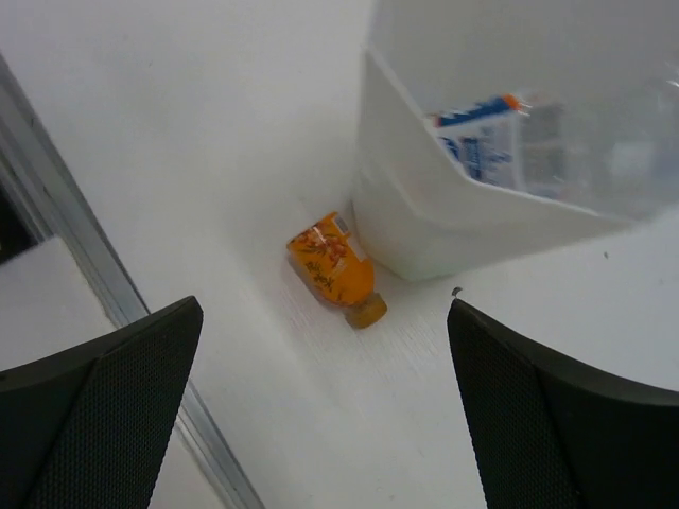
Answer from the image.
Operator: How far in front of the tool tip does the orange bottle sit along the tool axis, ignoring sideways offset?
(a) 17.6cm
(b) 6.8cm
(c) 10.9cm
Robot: (a)
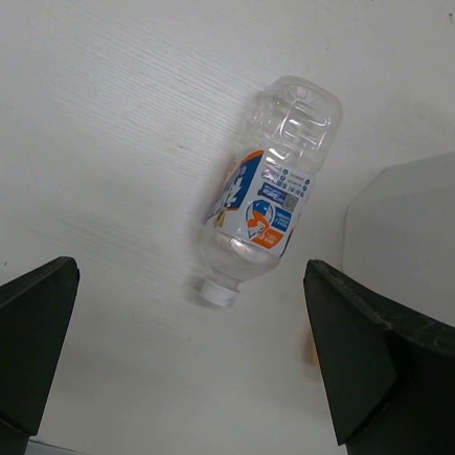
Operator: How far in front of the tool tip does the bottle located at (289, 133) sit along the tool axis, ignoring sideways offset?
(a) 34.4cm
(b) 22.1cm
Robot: (b)
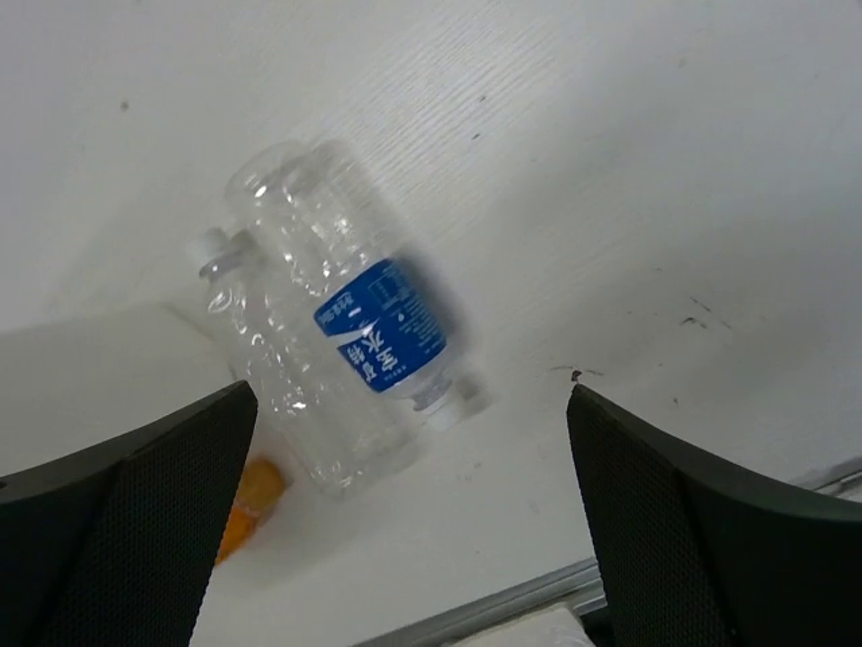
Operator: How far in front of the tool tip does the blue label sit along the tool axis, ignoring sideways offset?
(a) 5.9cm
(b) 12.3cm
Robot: (b)
